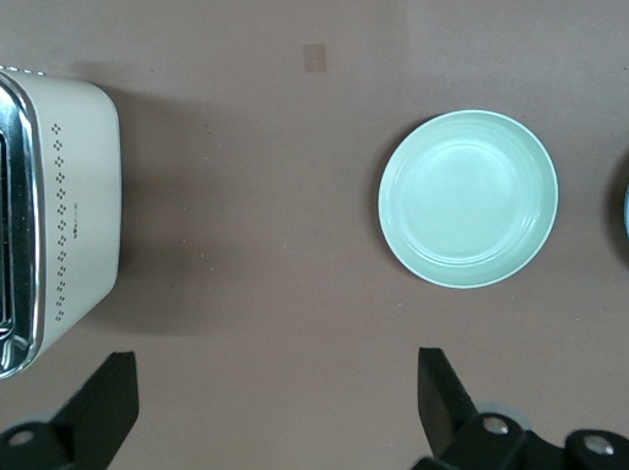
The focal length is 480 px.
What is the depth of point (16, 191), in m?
0.349
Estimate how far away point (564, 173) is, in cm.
54.1
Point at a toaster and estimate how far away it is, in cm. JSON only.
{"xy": [19, 157], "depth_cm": 34.5}
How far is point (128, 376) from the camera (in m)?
0.144
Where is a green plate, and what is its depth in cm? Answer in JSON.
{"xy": [468, 185], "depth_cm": 53.4}
